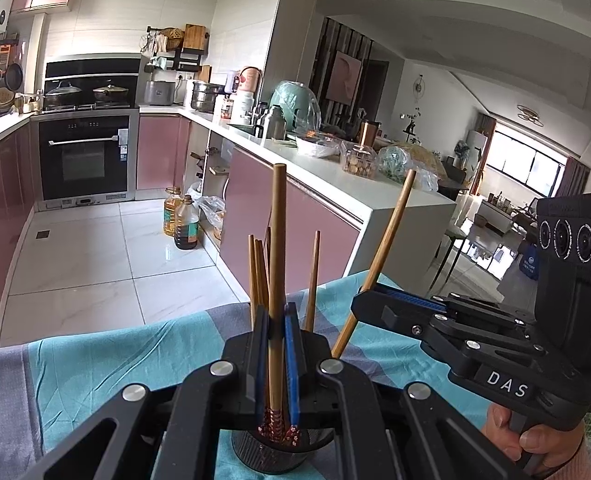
(1) closer to camera: point (340, 408) or point (211, 76)?
a. point (340, 408)
b. point (211, 76)
Solution: a
(2) Check if point (295, 243) is closer to camera than point (51, 379).
a. No
b. Yes
Solution: a
(3) I'd like the distance from the camera to point (387, 147).
a. 5089 millimetres
b. 497 millimetres
c. 2344 millimetres
d. 1079 millimetres
Solution: d
(4) I'd like the distance from the camera to point (379, 376).
a. 230 millimetres
b. 352 millimetres
Solution: b
(5) Now find how far point (379, 376) is from point (211, 76).
a. 2574 millimetres
b. 5191 millimetres
Solution: a
(6) depth from camera for point (135, 390)
a. 64 millimetres
b. 32 millimetres
c. 16 millimetres
Solution: a
